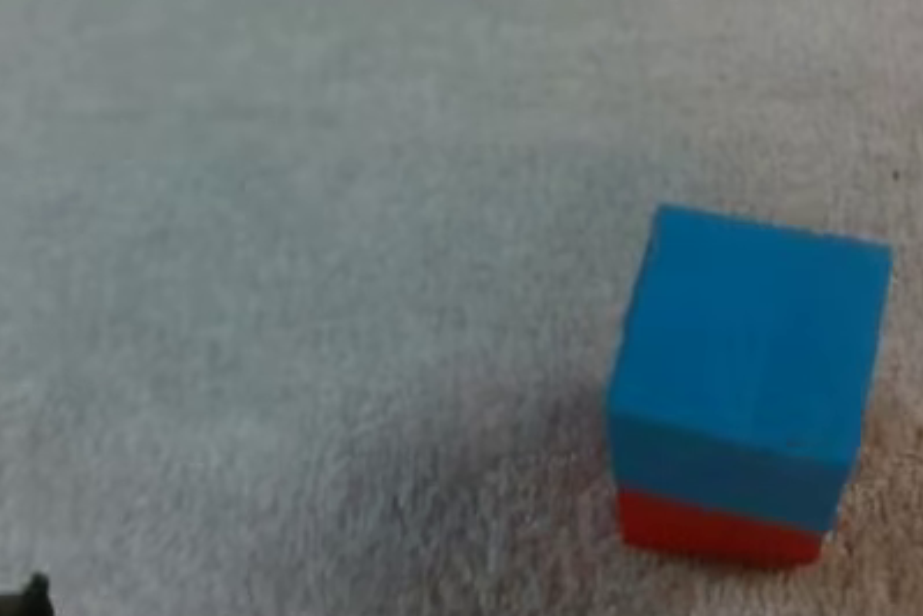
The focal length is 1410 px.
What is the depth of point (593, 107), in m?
0.345
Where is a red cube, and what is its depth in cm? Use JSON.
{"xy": [718, 529], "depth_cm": 27.0}
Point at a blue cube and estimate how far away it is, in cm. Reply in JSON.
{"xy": [750, 343], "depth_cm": 23.0}
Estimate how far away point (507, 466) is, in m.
0.308
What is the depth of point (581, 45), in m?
0.354
